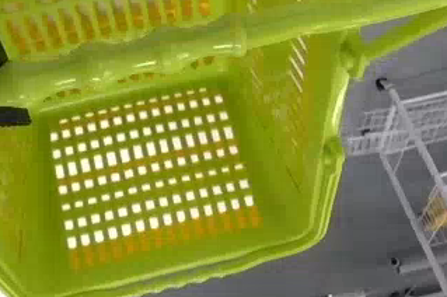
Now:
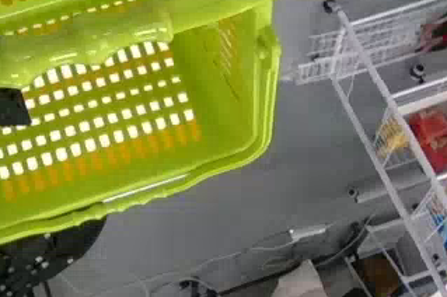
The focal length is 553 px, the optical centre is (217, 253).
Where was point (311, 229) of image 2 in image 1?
[351, 295]
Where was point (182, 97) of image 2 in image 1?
[244, 183]
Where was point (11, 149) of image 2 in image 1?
[81, 221]
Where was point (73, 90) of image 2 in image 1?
[142, 170]
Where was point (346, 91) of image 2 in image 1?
[394, 166]
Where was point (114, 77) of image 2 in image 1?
[181, 160]
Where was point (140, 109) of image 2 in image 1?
[203, 193]
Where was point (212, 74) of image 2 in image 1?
[274, 165]
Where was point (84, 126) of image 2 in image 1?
[150, 205]
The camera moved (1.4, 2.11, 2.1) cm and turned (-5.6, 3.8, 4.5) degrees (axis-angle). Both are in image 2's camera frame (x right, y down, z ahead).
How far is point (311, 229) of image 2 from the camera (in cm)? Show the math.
In image 1: (351, 295)
Lens distortion: small
With the camera's turn undone = (351, 295) rotated by (5.6, -3.8, -4.5) degrees = (313, 232)
Shift in y = 232 - 229 = 3 px, too small to triangulate
Depth: about 332.2 cm
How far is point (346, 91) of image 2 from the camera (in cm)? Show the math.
In image 1: (394, 166)
Lens distortion: small
With the camera's turn undone = (394, 166) rotated by (5.6, -3.8, -4.5) degrees = (348, 99)
Shift in y = 99 - 91 = 8 px, too small to triangulate
Depth: about 212.7 cm
